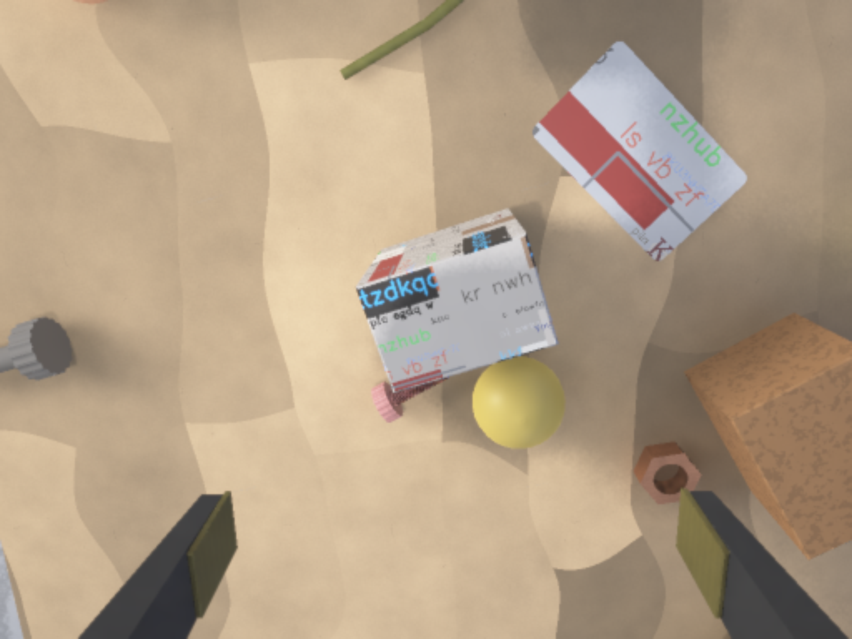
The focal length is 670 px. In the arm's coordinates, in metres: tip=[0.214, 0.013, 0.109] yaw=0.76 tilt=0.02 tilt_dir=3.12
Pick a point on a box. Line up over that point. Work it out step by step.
Box: at (455, 302)
Where the gripper would land: (455, 353)
Gap right in the picture ≈ 0.000 m
Gap up in the picture ≈ 0.018 m
Picture right, in the arm's axes = (cos(yaw), sin(yaw)) = (cos(0.76), sin(0.76)) = (0.725, 0.689)
Picture up, in the arm's axes = (-sin(yaw), cos(yaw)) = (-0.689, 0.725)
Move = gap right · picture right + gap up · picture up = 0.000 · (0.725, 0.689) + 0.018 · (-0.689, 0.725) = (-0.012, 0.013) m
New position = tip + move = (0.214, 0.013) + (-0.012, 0.013) = (0.202, 0.026) m
Distance to move = √((-0.012)² + 0.013²) = 0.018 m
Lined up before the move (within 0.02 m)? 0.018 < 0.02, so yes
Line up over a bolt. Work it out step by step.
Bolt: at (395, 401)
Where the gripper would land: (455, 353)
Gap right in the picture ≈ -0.031 m
Gap up in the picture ≈ -0.048 m
Picture right, in the arm's axes = (cos(yaw), sin(yaw)) = (cos(0.76), sin(0.76)) = (0.725, 0.689)
Picture up, in the arm's axes = (-sin(yaw), cos(yaw)) = (-0.689, 0.725)
Move = gap right · picture right + gap up · picture up = -0.031 · (0.725, 0.689) + (-0.048) · (-0.689, 0.725) = (0.011, -0.056) m
New position = tip + move = (0.214, 0.013) + (0.011, -0.056) = (0.225, -0.043) m
Distance to move = √(0.011² + (-0.056)²) = 0.057 m
Lined up before the move (within 0.02 m)? 0.057 ≥ 0.02, so no
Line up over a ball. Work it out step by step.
Ball: at (518, 403)
Where the gripper would land: (455, 353)
Gap right in the picture ≈ 0.026 m
Gap up in the picture ≈ -0.038 m
Picture right, in the arm's axes = (cos(yaw), sin(yaw)) = (cos(0.76), sin(0.76)) = (0.725, 0.689)
Picture up, in the arm's axes = (-sin(yaw), cos(yaw)) = (-0.689, 0.725)
Move = gap right · picture right + gap up · picture up = 0.026 · (0.725, 0.689) + (-0.038) · (-0.689, 0.725) = (0.045, -0.010) m
New position = tip + move = (0.214, 0.013) + (0.045, -0.010) = (0.259, 0.003) m
Distance to move = √(0.045² + (-0.010)²) = 0.046 m
Lined up before the move (within 0.02 m)? 0.046 ≥ 0.02, so no
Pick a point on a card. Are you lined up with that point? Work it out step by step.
Card: at (639, 152)
Where the gripper would land: (455, 353)
Gap right in the picture ≈ 0.083 m
Gap up in the picture ≈ 0.066 m
Picture right, in the arm's axes = (cos(yaw), sin(yaw)) = (cos(0.76), sin(0.76)) = (0.725, 0.689)
Picture up, in the arm's axes = (-sin(yaw), cos(yaw)) = (-0.689, 0.725)
Move = gap right · picture right + gap up · picture up = 0.083 · (0.725, 0.689) + 0.066 · (-0.689, 0.725) = (0.015, 0.105) m
New position = tip + move = (0.214, 0.013) + (0.015, 0.105) = (0.229, 0.118) m
Distance to move = √(0.015² + 0.105²) = 0.106 m
Lined up (within 0.02 m)? 0.106 ≥ 0.02, so no
